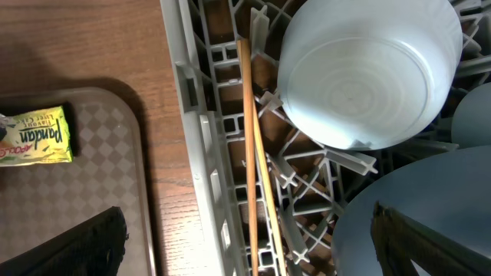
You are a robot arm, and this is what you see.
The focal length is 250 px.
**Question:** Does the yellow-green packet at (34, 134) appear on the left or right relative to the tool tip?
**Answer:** Left

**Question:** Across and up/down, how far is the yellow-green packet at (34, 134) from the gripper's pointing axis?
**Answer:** Left: 208 mm, down: 28 mm

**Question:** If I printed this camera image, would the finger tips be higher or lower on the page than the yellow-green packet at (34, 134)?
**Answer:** Lower

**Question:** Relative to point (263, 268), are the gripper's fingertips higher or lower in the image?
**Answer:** Higher

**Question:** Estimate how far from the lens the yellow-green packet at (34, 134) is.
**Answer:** 245 mm

